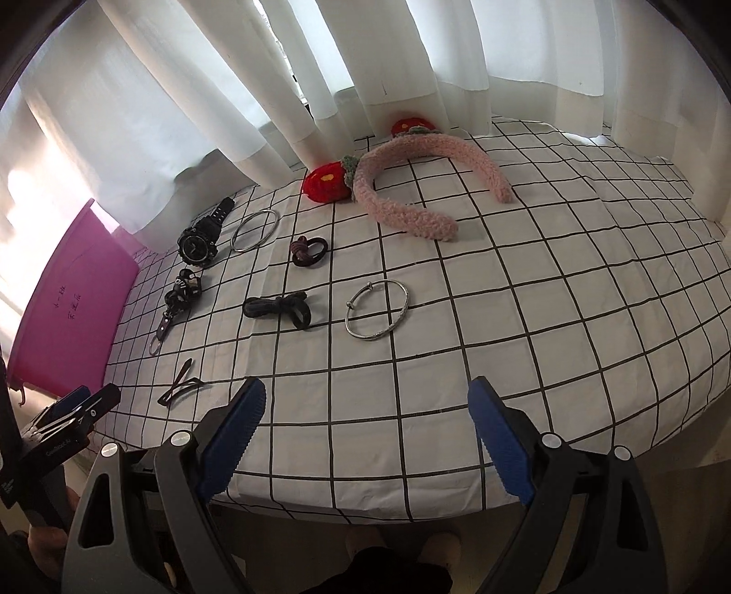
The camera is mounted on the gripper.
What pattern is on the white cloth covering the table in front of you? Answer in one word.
Grid
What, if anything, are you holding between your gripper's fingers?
Nothing
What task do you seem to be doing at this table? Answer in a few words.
Tidying up small accessories
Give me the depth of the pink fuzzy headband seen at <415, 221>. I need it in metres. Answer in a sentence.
The range from the camera to the pink fuzzy headband seen at <415, 221> is 0.223 m.
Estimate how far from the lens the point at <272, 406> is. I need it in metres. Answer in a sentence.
Seen from the camera, the point at <272, 406> lies at a depth of 0.198 m.
